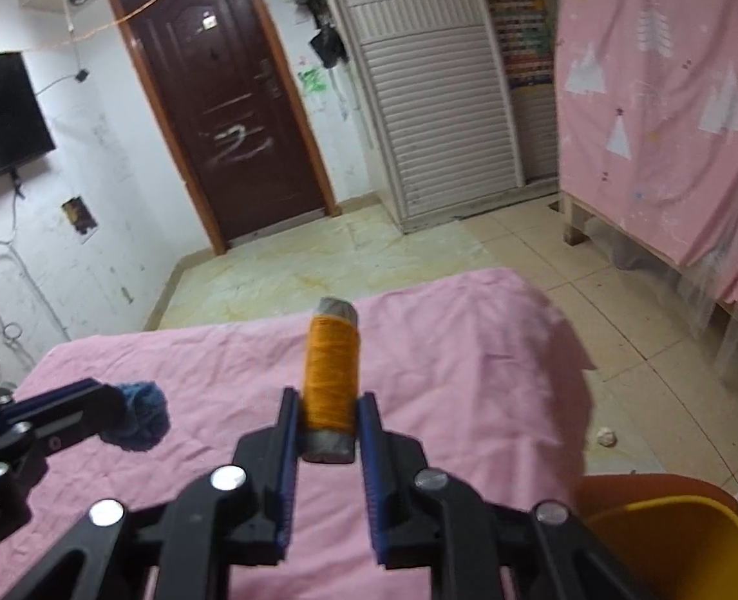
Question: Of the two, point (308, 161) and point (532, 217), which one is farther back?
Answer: Point (308, 161), I'd say.

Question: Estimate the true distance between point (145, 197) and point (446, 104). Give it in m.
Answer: They're about 1.99 m apart.

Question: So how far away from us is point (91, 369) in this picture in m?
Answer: That's 0.35 m.

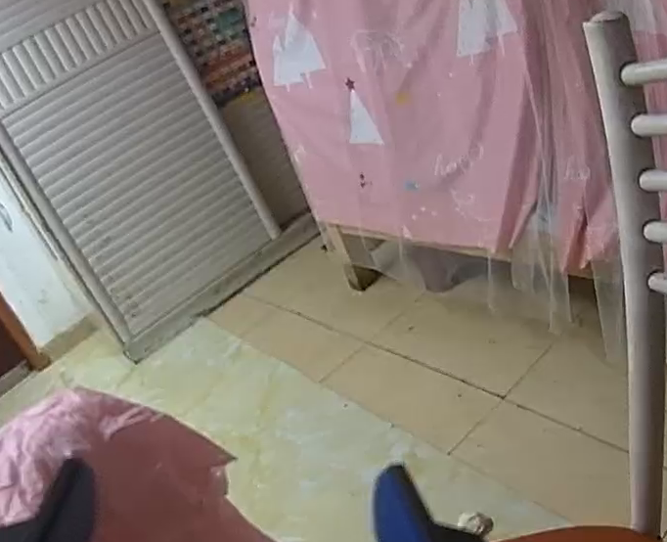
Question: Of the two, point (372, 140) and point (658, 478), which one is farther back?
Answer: Point (372, 140), I'd say.

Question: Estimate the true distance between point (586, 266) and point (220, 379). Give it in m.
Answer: They're about 1.17 m apart.

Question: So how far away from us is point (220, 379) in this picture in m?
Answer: That's 1.84 m.

